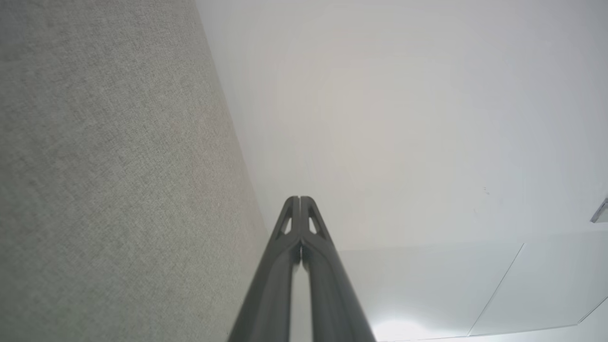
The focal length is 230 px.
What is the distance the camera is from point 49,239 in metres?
0.110

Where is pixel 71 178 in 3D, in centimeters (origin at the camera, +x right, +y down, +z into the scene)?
(-12.9, -0.2, 12.3)

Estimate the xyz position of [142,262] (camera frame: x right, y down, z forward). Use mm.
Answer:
(-117, 58, 164)

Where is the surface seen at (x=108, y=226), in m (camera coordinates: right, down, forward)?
(-0.123, 0.028, 0.142)

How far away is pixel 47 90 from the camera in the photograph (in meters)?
0.113

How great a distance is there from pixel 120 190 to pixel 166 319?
0.110 meters

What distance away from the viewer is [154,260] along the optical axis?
0.176 m

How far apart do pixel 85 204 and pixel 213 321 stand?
0.610 feet

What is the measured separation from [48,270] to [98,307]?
0.038 m

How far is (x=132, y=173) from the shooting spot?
0.165 metres

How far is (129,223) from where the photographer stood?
0.158m

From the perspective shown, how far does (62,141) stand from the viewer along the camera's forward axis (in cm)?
12.0

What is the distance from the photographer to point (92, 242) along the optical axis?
0.131 m

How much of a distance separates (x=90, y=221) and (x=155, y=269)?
0.211 ft

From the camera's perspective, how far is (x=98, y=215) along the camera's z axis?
136mm

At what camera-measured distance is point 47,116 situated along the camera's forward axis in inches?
4.44
